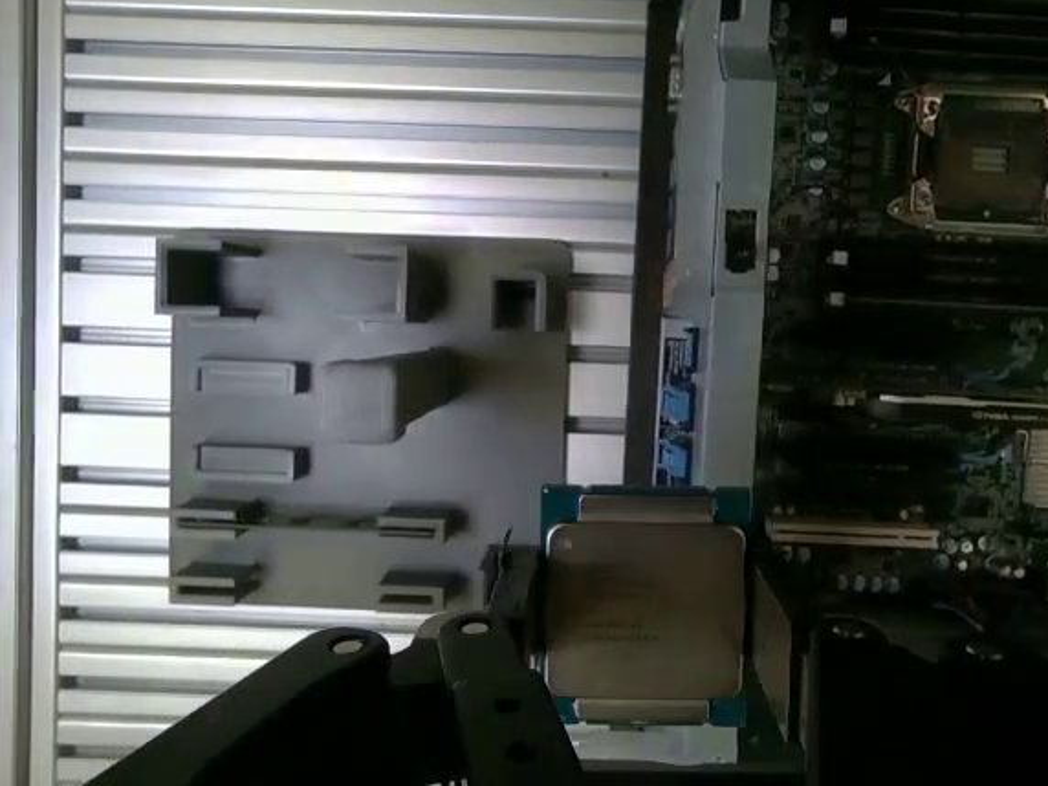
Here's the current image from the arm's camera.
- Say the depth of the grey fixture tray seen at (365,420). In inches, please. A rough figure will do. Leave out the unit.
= 10
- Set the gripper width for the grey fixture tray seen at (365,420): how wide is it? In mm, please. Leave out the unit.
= 215
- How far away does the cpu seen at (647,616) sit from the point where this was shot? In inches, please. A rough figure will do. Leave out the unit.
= 6
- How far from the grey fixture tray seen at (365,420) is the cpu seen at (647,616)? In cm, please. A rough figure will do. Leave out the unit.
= 14
